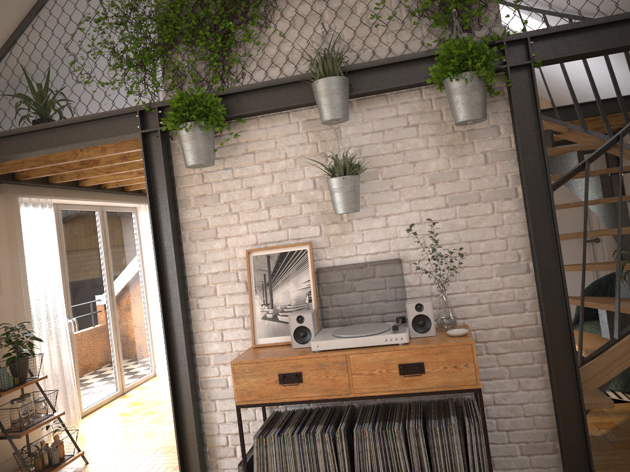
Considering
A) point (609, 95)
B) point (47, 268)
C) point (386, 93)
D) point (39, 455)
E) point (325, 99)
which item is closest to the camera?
point (325, 99)

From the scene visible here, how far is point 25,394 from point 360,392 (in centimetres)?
289

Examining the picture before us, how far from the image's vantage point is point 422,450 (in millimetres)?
2706

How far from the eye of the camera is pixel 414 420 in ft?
9.21

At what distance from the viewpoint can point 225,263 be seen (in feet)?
11.1

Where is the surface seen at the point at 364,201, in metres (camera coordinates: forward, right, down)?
(3.23, 0.29, -0.06)

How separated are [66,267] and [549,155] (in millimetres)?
4849

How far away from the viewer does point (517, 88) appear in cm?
303

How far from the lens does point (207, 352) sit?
3408 millimetres

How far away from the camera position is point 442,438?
2697 millimetres

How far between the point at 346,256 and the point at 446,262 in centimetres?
58

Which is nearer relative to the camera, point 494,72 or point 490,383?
point 494,72

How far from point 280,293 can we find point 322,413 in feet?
2.36

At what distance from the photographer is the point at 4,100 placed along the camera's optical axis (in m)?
4.06

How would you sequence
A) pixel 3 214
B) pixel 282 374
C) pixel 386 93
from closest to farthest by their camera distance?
pixel 282 374
pixel 386 93
pixel 3 214

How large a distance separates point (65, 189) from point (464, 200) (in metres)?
4.05

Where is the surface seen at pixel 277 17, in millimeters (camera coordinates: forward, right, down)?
(3351, -233, -1202)

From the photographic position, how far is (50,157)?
13.9 feet

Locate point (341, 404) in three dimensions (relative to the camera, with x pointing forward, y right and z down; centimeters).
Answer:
(324, 16, 114)

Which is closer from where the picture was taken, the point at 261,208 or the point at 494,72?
the point at 494,72

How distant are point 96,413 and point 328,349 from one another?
4.05 meters

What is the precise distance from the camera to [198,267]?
343 centimetres
